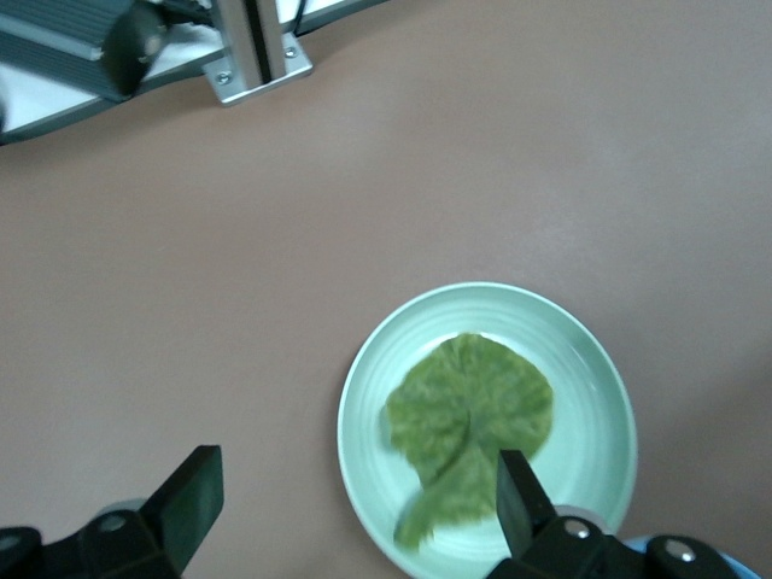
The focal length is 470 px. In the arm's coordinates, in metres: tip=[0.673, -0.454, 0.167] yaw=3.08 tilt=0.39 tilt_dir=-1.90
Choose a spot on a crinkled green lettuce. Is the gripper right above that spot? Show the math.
Crinkled green lettuce: pixel (473, 401)
Spot straight below the gripper: (351, 453)
Gap right in the image ≈ 0.083 m
Gap up in the image ≈ 0.032 m
Image right, in the arm's axes = (cos(yaw), sin(yaw)) = (cos(3.08), sin(3.08)) = (-0.998, 0.062)
Image up, in the arm's axes = (-sin(yaw), cos(yaw)) = (-0.062, -0.998)
Move = gap right · image right + gap up · image up = 0.083 · (-0.998, 0.062) + 0.032 · (-0.062, -0.998) = (-0.085, -0.027) m
New position = tip + move = (0.673, -0.454) + (-0.085, -0.027) = (0.588, -0.481) m
Length of the move = √((-0.085)² + (-0.027)²) = 0.089 m
Lined up (within 0.02 m)? 0.089 ≥ 0.02, so no
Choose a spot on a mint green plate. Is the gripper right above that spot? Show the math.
Mint green plate: pixel (585, 461)
Spot straight below the gripper: (351, 453)
Gap right in the image ≈ 0.161 m
Gap up in the image ≈ -0.009 m
Image right, in the arm's axes = (cos(yaw), sin(yaw)) = (cos(3.08), sin(3.08)) = (-0.998, 0.062)
Image up, in the arm's axes = (-sin(yaw), cos(yaw)) = (-0.062, -0.998)
Move = gap right · image right + gap up · image up = 0.161 · (-0.998, 0.062) + (-0.009) · (-0.062, -0.998) = (-0.160, 0.019) m
New position = tip + move = (0.673, -0.454) + (-0.160, 0.019) = (0.513, -0.435) m
Length of the move = √((-0.160)² + 0.019²) = 0.161 m
Lined up (within 0.02 m)? 0.161 ≥ 0.02, so no
